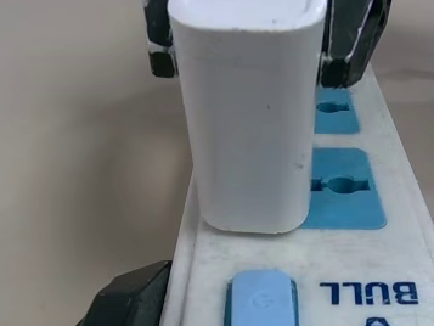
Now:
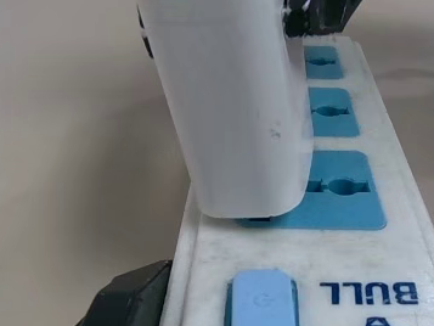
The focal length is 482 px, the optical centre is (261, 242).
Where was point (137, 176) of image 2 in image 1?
[132, 166]
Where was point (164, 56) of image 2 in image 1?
moved
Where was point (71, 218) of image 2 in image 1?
[62, 206]
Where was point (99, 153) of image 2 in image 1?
[93, 141]
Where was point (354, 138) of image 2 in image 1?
[354, 135]
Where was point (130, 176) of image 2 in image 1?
[124, 165]
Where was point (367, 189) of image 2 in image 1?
[367, 187]
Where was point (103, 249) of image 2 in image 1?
[95, 239]
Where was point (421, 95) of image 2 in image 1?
[421, 92]
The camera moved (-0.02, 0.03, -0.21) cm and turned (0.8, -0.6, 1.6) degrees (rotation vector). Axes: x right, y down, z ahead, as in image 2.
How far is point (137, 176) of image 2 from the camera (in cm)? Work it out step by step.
Same point in image 1: (132, 166)
Lens distortion: small
Without the rotation = (132, 166) rotated by (-0.8, 0.6, -1.6) degrees = (136, 177)
Parallax in x = 136 − 137 = -1 px, too small to triangulate
Depth ≈ 17.6 cm
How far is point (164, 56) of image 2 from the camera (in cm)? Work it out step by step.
Same point in image 1: it moved, so can't triangulate
Depth ≈ 7.6 cm
